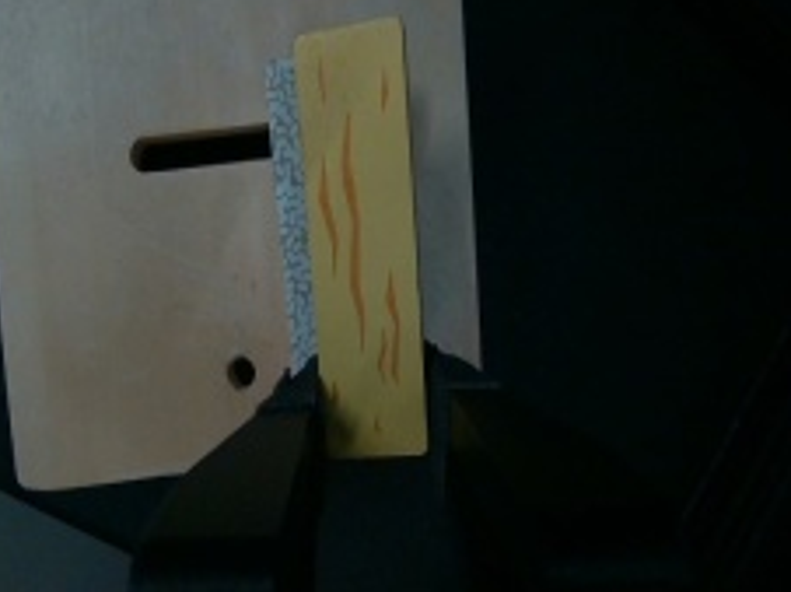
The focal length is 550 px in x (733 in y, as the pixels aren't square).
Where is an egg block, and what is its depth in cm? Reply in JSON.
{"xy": [362, 201], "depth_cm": 11.9}
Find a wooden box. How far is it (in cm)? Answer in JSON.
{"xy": [127, 183], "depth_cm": 16.5}
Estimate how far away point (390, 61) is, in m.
0.115
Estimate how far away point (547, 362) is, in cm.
29.8
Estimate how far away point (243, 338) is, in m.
0.167
